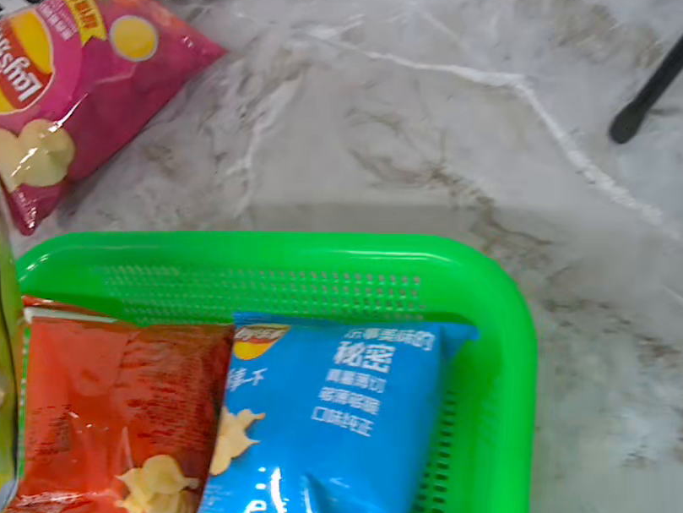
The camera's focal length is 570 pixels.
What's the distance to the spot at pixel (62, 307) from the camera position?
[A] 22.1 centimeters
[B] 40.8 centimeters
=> [B]
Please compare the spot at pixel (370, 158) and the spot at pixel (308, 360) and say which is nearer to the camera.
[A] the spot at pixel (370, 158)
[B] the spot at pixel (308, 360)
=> [B]
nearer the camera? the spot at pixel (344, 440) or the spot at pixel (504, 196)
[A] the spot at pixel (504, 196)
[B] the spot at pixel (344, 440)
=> [B]
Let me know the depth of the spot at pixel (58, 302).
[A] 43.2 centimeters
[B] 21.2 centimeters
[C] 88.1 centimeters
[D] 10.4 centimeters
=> [A]
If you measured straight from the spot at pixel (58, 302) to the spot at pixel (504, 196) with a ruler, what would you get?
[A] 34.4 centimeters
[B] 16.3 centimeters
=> [A]
